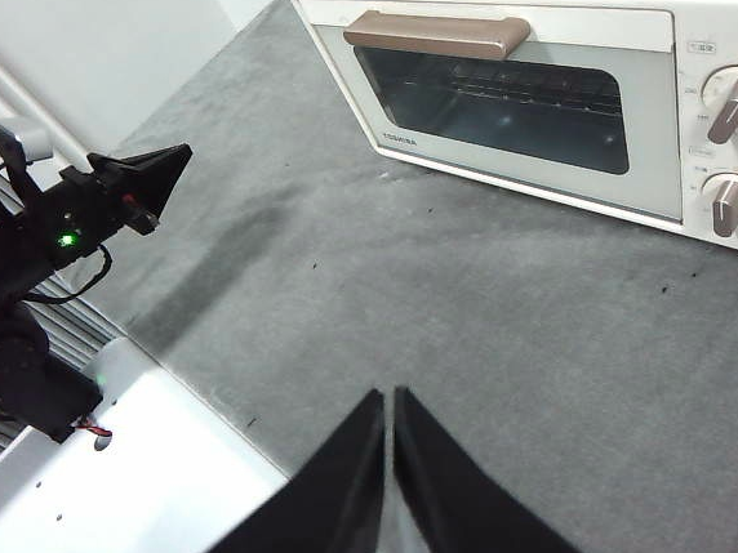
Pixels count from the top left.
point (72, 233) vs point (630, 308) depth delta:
7 centimetres
